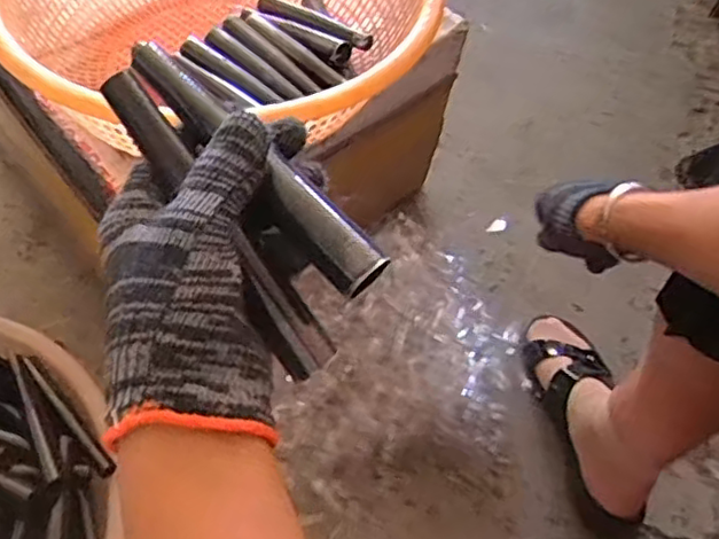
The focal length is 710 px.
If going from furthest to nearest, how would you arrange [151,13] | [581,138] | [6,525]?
[581,138]
[151,13]
[6,525]

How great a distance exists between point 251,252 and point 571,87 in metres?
1.016

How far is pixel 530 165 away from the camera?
109.6 cm

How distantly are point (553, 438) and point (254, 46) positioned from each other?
1.763 feet

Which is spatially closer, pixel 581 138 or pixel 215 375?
pixel 215 375

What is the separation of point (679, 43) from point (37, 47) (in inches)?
44.02

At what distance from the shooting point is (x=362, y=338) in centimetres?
81.4

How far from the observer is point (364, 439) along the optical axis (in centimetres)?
76.3

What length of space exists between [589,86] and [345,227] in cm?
102.7

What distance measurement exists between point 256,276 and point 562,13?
1.185 meters

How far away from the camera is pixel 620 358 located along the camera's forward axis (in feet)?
3.060

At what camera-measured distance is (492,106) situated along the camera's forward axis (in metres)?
1.120

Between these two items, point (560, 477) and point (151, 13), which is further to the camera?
point (560, 477)

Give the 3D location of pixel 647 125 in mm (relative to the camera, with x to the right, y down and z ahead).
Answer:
(448, -234, 1168)

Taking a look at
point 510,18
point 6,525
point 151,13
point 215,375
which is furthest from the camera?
point 510,18

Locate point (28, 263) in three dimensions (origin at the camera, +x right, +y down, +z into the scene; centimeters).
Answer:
(-42.9, -0.7, 87.1)

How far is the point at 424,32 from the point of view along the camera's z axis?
570 mm

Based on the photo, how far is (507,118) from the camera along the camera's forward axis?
1121 mm

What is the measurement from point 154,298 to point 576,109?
104.3 cm

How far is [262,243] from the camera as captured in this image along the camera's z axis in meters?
0.294

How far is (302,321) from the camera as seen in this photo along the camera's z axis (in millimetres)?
295

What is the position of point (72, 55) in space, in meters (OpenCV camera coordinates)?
(-0.290, -0.216, 0.661)

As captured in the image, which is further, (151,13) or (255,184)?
(151,13)
